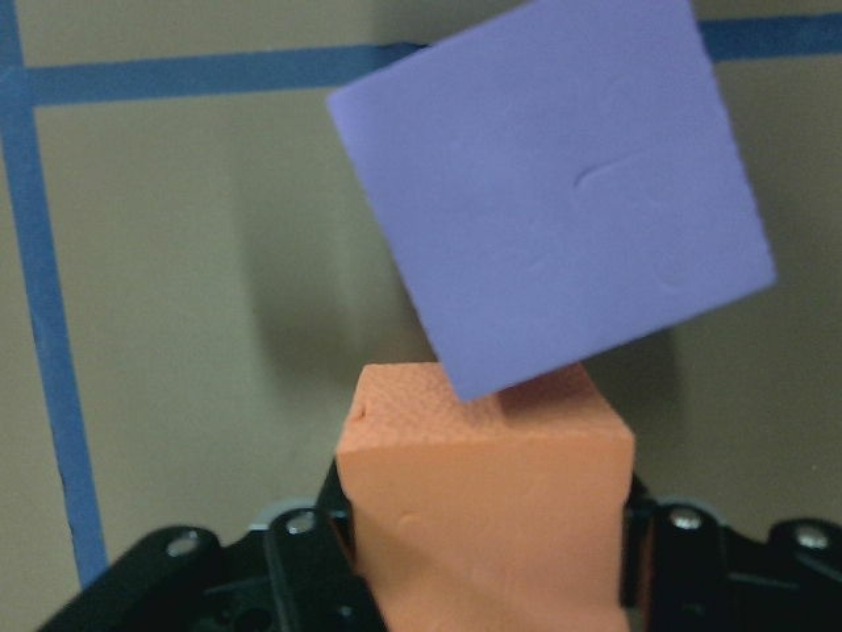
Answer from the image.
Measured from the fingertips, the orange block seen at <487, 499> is 0.043 metres away.
